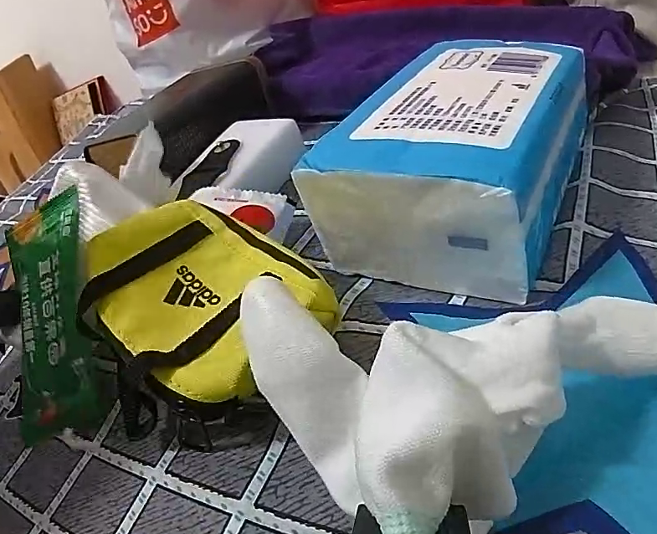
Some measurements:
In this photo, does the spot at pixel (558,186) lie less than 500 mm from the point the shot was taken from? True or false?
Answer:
true
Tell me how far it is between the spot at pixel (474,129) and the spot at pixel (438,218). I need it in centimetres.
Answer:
3.9 cm
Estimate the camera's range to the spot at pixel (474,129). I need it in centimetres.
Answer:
18.6 cm
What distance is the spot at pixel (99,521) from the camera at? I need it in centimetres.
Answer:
16.6 cm
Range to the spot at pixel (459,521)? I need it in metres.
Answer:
0.092 m
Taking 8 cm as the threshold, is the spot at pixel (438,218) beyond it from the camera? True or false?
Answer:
true
